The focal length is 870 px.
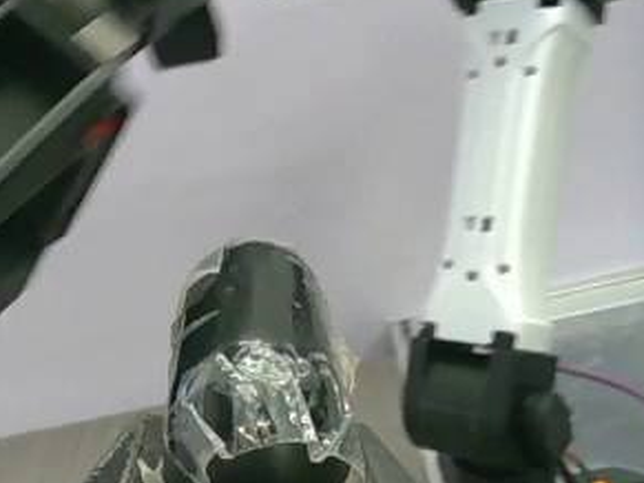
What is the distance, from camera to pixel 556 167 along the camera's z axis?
49.7 centimetres

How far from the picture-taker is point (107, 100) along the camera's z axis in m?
0.17

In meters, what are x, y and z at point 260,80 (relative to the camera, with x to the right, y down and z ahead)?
(-0.052, -0.131, 0.734)

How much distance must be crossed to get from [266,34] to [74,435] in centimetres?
39.9

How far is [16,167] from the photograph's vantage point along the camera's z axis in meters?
0.16

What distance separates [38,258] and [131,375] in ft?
2.13

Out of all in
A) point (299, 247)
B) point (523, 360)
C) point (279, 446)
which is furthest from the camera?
point (299, 247)

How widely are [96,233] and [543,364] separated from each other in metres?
0.44

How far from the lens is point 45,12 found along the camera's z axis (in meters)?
0.17

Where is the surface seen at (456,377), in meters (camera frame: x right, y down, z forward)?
(0.075, 0.076, 0.482)

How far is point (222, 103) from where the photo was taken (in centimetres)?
73.8

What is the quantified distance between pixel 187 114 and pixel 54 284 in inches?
8.02

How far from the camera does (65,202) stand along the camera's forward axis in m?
0.20

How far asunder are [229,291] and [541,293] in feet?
1.28

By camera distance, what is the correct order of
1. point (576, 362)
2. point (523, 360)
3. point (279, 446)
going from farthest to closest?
point (576, 362)
point (523, 360)
point (279, 446)

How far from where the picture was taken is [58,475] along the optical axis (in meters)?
0.73

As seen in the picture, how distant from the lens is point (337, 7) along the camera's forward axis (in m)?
0.72

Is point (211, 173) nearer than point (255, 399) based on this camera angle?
No

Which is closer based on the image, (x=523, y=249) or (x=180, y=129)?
(x=523, y=249)

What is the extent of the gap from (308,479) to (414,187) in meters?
0.68

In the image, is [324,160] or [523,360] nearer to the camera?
[523,360]

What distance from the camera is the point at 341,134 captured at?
75.5cm

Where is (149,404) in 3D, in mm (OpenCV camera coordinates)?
(-170, 160, 840)
